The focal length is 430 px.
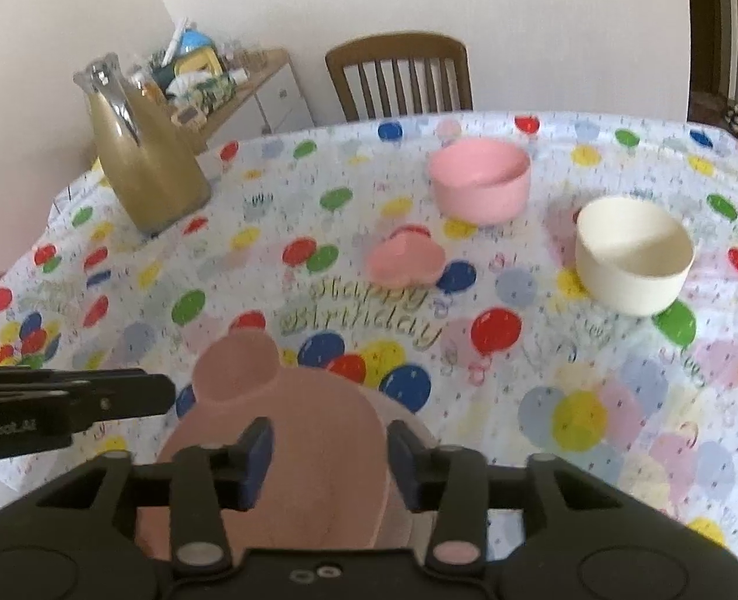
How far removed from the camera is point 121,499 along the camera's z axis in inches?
2.57

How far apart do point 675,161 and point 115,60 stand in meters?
0.796

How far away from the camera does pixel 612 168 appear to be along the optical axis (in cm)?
48.0

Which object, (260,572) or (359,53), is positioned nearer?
(260,572)

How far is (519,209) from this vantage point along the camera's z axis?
43.8 centimetres

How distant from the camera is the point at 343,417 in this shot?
0.287 m

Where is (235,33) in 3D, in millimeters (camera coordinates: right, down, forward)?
(-415, -890, 1194)

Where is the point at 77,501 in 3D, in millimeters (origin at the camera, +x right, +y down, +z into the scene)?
(-58, 40, 66)

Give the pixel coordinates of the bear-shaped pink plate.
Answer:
[281, 444]

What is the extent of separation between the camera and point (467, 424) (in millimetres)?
303

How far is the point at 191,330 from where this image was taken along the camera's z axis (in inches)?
17.50

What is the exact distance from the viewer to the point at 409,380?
0.342 m

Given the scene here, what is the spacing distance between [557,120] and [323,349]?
498mm

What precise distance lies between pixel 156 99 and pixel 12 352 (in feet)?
2.086

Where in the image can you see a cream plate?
(401,412)

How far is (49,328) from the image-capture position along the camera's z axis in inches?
20.11

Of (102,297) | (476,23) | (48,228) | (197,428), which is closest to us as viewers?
(197,428)

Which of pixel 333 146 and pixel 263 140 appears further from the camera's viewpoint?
pixel 263 140

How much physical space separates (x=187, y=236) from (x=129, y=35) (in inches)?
37.28
